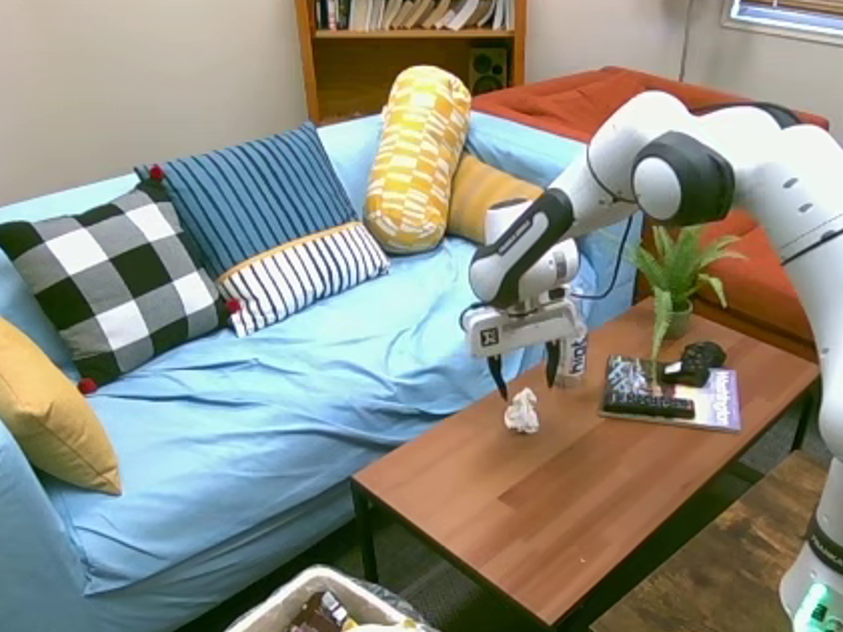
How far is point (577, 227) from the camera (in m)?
1.047
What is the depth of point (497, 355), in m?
1.377
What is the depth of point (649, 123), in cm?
92.3
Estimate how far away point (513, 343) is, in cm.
136.9
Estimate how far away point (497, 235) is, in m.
1.261
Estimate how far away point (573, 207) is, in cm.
103.2
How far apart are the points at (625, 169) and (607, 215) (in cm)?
8.1
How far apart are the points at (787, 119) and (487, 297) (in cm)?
47.8
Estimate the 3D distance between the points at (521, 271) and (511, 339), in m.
0.255
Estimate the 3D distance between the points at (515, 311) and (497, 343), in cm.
7.1
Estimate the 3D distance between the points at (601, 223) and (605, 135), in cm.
11.7
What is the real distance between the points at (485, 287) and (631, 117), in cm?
34.3
